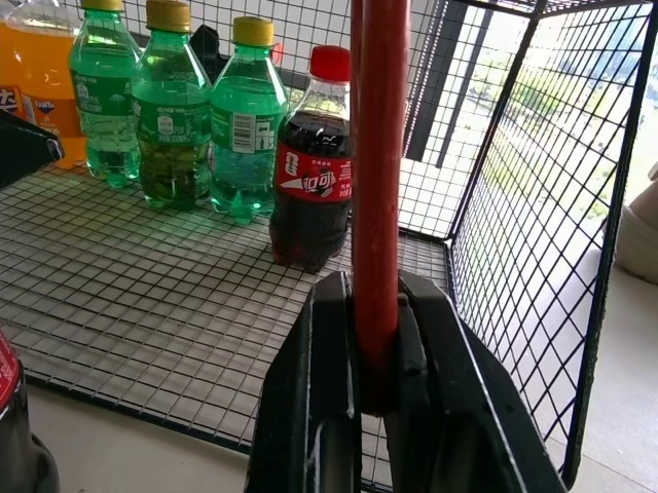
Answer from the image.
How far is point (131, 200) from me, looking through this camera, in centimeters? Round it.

36 centimeters.

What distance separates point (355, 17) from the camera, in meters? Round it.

0.07 meters.

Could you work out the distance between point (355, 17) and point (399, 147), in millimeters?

25 millimeters.

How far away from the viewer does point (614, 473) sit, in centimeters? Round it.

21 centimeters.

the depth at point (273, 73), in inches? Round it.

12 inches.

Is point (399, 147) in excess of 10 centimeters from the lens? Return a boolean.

False

